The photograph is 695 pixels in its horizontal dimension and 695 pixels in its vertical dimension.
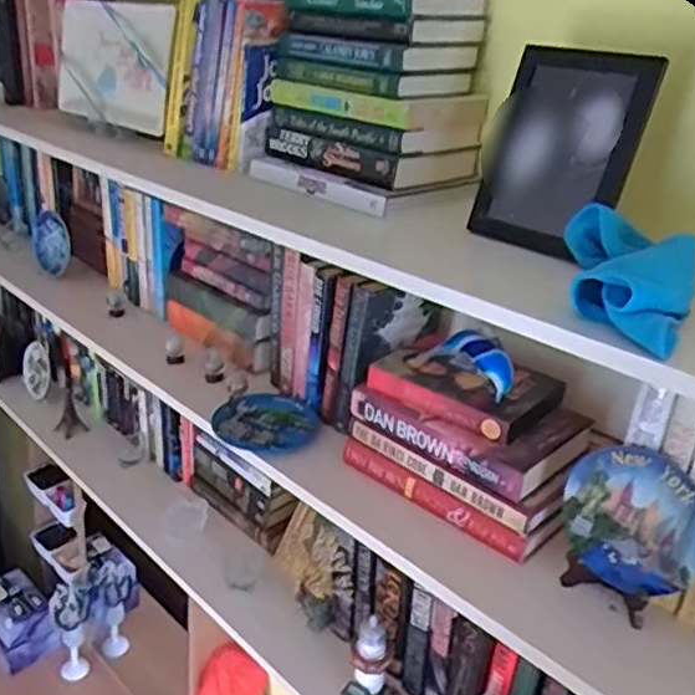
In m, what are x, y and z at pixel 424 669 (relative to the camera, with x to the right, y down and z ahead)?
(0.099, 0.416, 0.951)

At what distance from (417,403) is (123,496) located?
29.83 inches

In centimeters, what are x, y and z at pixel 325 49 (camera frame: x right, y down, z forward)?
(-2.7, -35.5, 86.8)

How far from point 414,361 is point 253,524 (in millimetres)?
473

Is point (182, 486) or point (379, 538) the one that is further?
point (182, 486)

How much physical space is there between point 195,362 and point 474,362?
496 mm

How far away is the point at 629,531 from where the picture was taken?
70.3 centimetres

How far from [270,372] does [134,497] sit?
17.85 inches

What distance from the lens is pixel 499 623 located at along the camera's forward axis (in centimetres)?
85.0

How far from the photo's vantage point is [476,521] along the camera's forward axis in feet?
2.59

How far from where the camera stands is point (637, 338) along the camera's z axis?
55.3 centimetres

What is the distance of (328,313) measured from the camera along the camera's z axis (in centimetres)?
92.9

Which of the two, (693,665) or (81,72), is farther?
(81,72)

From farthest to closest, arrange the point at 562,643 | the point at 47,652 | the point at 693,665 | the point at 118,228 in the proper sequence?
the point at 47,652, the point at 118,228, the point at 562,643, the point at 693,665

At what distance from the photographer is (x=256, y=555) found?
113.5 centimetres

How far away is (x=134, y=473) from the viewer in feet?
4.43

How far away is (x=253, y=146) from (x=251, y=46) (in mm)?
124

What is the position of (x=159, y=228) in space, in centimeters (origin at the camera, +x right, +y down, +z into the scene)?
(-30.1, -19.1, 116.6)

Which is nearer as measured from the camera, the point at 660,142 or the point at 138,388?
the point at 660,142

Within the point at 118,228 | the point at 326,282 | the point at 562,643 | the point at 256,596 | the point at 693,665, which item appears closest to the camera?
the point at 693,665

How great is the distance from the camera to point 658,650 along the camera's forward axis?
0.73 metres

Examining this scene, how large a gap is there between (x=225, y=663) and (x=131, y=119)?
1134 mm

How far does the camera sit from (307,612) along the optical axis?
3.432ft
